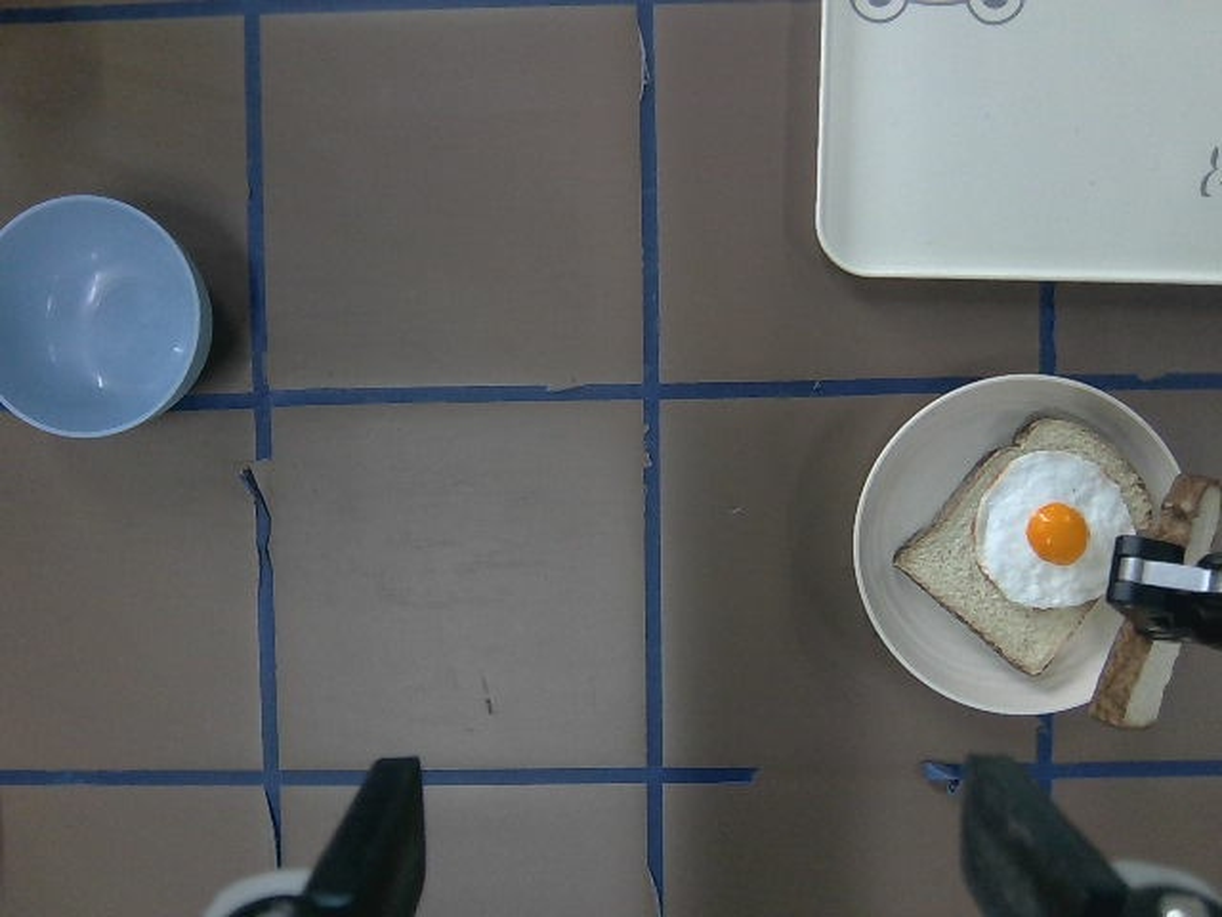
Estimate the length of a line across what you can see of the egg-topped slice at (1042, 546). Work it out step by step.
Physical size ≈ 9.1 cm
Edges: (1016, 600), (1084, 459)
Size in pixels = √((1084 - 1016)² + (600 - 459)²) = 157 px
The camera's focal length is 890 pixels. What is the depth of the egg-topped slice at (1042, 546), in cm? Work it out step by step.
Depth = focal length · physical size / size in pixels = 890 · 9.1 / 157 = 51.6 cm
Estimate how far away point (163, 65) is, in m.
0.538
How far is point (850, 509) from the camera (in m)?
0.541
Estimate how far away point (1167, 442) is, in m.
0.536
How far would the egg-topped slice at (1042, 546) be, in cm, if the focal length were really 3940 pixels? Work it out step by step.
Depth = focal length · physical size / size in pixels = 3940 · 9.1 / 157 = 228.4 cm
